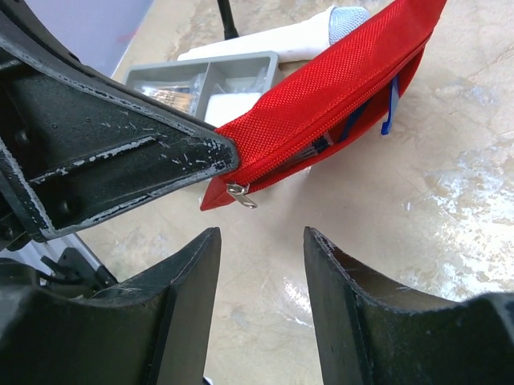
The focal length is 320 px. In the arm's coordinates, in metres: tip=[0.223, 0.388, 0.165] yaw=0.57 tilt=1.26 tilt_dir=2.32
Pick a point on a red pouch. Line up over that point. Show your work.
Red pouch: pixel (309, 116)
Where the gripper would land: (343, 267)
Error right in the image ≈ 0.034 m (measured in the arm's xy plane; from this camera angle, the point appears left of the landing spot)
Error up in the image ≈ 0.045 m
Image right, in the arm's axes = (cos(yaw), sin(yaw)) = (cos(0.57), sin(0.57)) = (0.842, 0.540)
Image up, in the arm's axes = (-sin(yaw), cos(yaw)) = (-0.540, 0.842)
Move = error right × image right + error up × image up = 0.034 × (0.842, 0.540) + 0.045 × (-0.540, 0.842) = (0.004, 0.056) m
Goal = tip + move = (0.223, 0.388) + (0.004, 0.056) = (0.227, 0.444) m
Distance to move = √(0.004² + 0.056²) = 0.056 m
Already lined up (within 0.02 m)? 0.056 ≥ 0.02, so no
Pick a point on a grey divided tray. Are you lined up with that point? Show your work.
Grey divided tray: pixel (236, 71)
Where the gripper would land: (343, 267)
Error right in the image ≈ -0.094 m
Error up in the image ≈ 0.218 m
Image right, in the arm's axes = (cos(yaw), sin(yaw)) = (cos(0.57), sin(0.57)) = (0.842, 0.540)
Image up, in the arm's axes = (-sin(yaw), cos(yaw)) = (-0.540, 0.842)
Move = error right × image right + error up × image up = -0.094 × (0.842, 0.540) + 0.218 × (-0.540, 0.842) = (-0.197, 0.133) m
Goal = tip + move = (0.223, 0.388) + (-0.197, 0.133) = (0.026, 0.521) m
Distance to move = √((-0.197)² + 0.133²) = 0.238 m
Lined up (within 0.02 m)? 0.238 ≥ 0.02, so no
